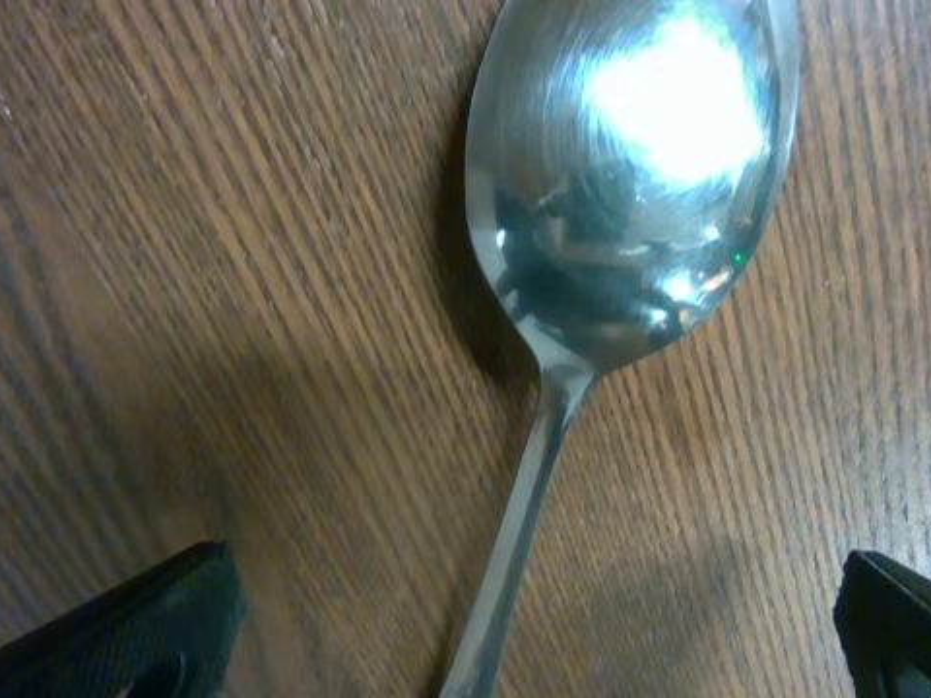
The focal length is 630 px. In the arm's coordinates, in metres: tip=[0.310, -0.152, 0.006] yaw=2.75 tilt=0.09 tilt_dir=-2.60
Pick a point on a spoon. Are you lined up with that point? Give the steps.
Spoon: pixel (637, 97)
Spot straight below the gripper: (528, 515)
Gap right in the image: about 0.014 m
Gap up in the image: about 0.068 m
Image right, in the arm's axes = (cos(yaw), sin(yaw)) = (cos(2.75), sin(2.75)) = (-0.924, 0.382)
Image up, in the arm's axes = (-sin(yaw), cos(yaw)) = (-0.382, -0.924)
Move = gap right * image right + gap up * image up = 0.014 * (-0.924, 0.382) + 0.068 * (-0.382, -0.924) = (-0.039, -0.057) m
Goal = tip + move = (0.310, -0.152) + (-0.039, -0.057) = (0.271, -0.209) m
Distance to move = sqrt((-0.039)^2 + (-0.057)^2) = 0.069 m
Lined up (within 0.02 m)? 0.069 >= 0.02, so no
